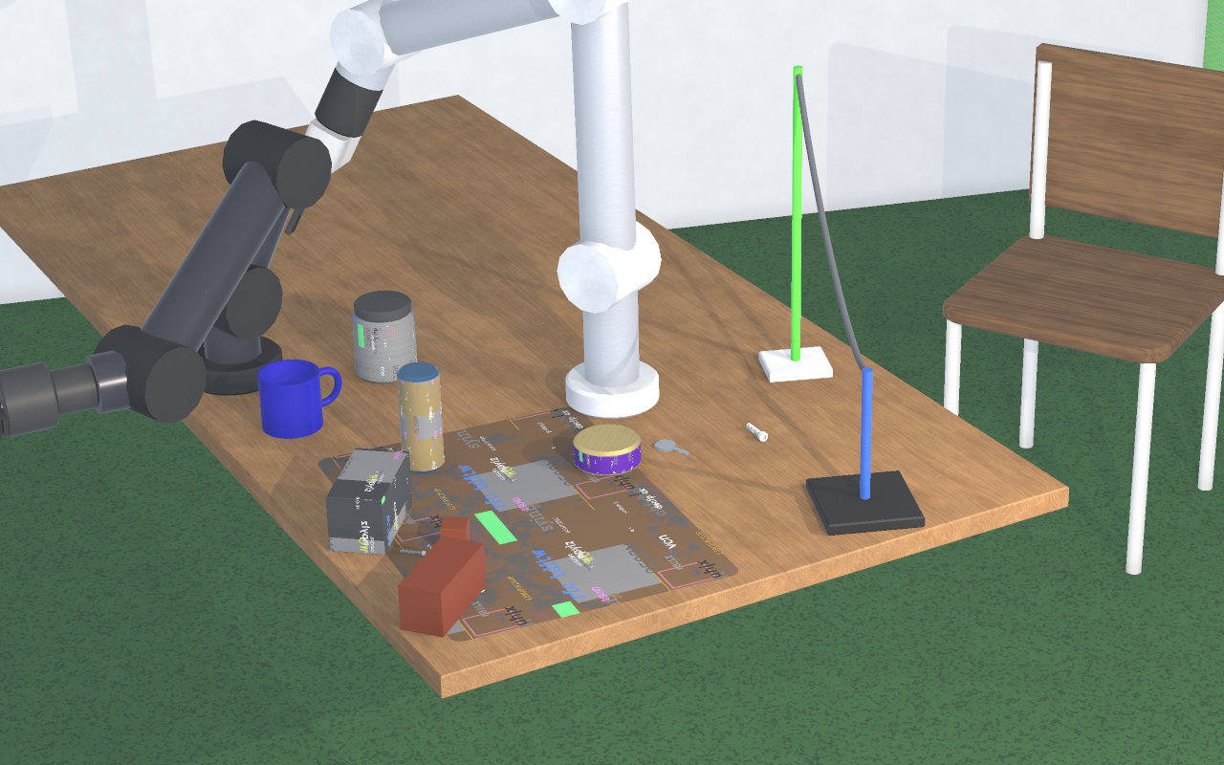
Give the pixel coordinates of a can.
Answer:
[607, 450]

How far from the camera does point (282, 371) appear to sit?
11.420 ft

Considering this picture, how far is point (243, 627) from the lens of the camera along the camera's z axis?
4.826 meters

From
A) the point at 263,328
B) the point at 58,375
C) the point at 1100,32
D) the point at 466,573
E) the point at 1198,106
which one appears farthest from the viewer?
the point at 1100,32

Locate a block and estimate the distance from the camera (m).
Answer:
(442, 586), 2.969 m

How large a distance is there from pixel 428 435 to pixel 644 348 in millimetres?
458

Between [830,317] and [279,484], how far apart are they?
2.842m

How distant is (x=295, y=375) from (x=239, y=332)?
0.105m

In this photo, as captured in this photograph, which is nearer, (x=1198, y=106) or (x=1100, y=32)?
(x=1198, y=106)

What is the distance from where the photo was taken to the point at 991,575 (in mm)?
4939

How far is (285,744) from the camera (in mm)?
4476

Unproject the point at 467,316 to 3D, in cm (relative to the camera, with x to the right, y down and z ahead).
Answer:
(-20.6, -9.3, 377.7)

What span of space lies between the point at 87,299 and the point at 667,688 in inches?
51.62

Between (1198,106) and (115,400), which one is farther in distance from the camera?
(1198,106)

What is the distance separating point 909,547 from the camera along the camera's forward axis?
3.180 m

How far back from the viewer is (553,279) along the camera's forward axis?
3891 millimetres

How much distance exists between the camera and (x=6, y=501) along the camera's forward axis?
17.354 feet

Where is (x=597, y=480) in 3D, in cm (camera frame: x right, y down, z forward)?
(-1.9, 12.2, 331.6)

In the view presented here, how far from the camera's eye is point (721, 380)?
3.571m
